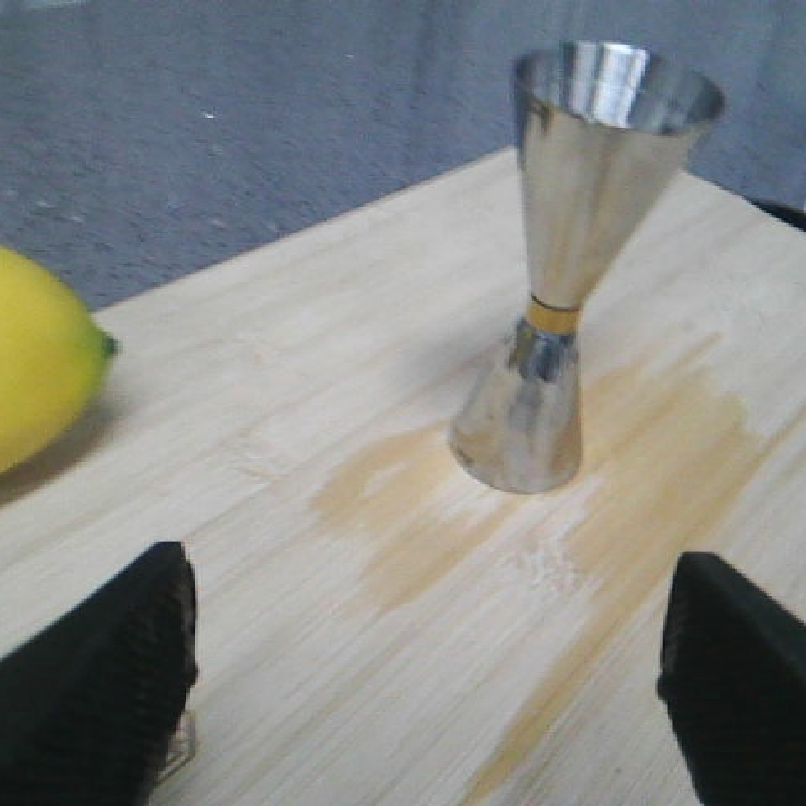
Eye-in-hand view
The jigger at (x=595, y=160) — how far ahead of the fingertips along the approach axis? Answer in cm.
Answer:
7.5 centimeters.
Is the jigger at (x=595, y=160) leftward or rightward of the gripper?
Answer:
Right.
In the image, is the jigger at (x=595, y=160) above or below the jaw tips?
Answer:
Above.
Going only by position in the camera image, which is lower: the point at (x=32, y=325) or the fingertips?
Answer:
The fingertips.
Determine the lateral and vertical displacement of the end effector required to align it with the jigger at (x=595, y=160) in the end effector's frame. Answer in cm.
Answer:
Right 3.3 centimeters; up 5.2 centimeters.
